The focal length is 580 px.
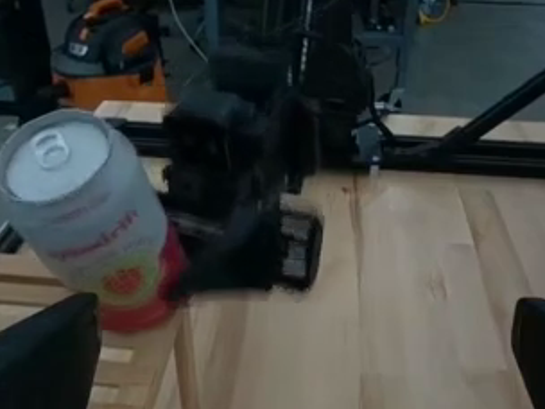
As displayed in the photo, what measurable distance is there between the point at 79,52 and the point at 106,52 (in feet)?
0.413

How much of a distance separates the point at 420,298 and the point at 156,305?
356mm

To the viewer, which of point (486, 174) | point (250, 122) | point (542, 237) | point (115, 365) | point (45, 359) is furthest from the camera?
point (486, 174)

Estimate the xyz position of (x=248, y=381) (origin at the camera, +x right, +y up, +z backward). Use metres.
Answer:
(-0.022, -0.158, -0.511)

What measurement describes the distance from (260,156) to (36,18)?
9.680ft

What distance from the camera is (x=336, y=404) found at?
1.616 feet

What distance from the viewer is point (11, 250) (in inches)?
25.69

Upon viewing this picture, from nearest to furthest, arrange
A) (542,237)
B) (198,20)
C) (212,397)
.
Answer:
(212,397), (542,237), (198,20)

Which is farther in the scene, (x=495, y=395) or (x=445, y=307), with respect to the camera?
(x=445, y=307)

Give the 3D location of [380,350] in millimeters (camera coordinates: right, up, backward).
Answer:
(103, -139, -545)

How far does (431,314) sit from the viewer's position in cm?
58.6

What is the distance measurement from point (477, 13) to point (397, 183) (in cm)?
425.1

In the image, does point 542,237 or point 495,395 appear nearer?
point 495,395

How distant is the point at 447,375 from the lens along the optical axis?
1.704 feet

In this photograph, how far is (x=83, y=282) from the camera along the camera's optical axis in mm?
303

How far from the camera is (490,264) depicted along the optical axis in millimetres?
655

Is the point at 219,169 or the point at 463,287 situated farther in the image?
the point at 463,287

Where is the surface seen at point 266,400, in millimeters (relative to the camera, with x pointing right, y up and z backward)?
(-5, -170, -495)

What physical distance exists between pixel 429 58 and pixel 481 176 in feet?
10.100

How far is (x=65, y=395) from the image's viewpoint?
3.48 inches

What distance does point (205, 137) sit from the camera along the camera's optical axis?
0.378 m

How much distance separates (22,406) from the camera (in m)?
0.076

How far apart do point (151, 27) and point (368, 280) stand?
216.3cm
